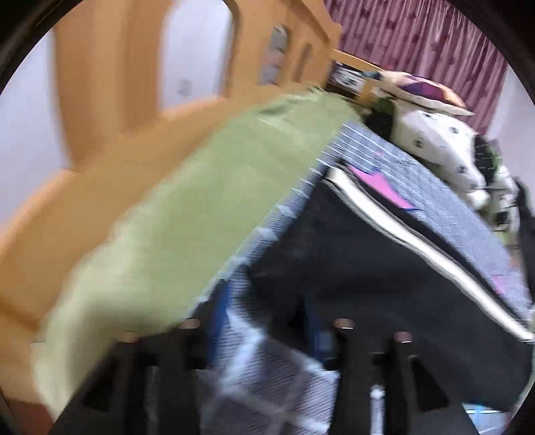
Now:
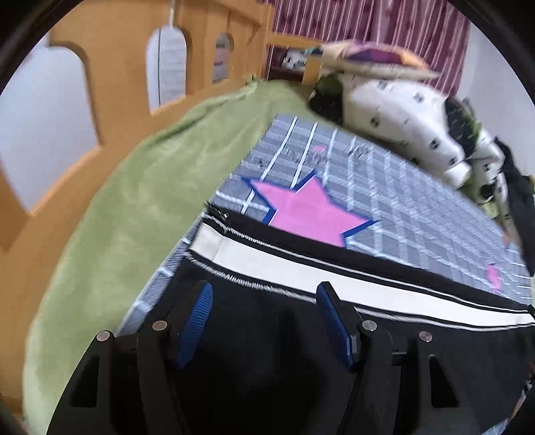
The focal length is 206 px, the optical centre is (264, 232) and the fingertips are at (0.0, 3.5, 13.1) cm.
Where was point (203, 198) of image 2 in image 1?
[308, 160]
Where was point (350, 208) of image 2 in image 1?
[404, 197]
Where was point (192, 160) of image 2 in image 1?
[290, 134]
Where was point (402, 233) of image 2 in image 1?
[437, 222]
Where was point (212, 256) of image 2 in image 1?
[345, 189]
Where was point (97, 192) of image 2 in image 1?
[217, 131]
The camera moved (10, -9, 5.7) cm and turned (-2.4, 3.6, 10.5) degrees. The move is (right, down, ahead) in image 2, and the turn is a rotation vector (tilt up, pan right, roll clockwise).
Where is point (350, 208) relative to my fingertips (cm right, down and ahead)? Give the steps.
Match in image 1: (404, 197)
Lens distortion: too large to triangulate
Depth by eye ~ 26.6 cm
Right of the camera ~ 12.0 cm
Down from the camera ~ -3.2 cm
Offset = (right, down, depth) - fingertips = (12.0, -3.2, 26.6) - (0.0, 3.5, 13.1) = (12.0, -6.7, 13.5) cm
If I closed now, would that point be between the fingertips? no
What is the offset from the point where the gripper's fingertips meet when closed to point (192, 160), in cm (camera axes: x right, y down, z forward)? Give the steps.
Match in image 1: (290, 134)
Lens distortion: too large to triangulate
Depth by eye ~ 28.5 cm
Right of the camera ~ -10.9 cm
Down from the camera ~ -10.8 cm
Offset = (right, down, depth) - fingertips = (-10.9, -10.8, 28.5) - (0.0, 3.5, 13.1) = (-10.9, -14.3, 15.4) cm
If I closed now, would that point be between the fingertips? no
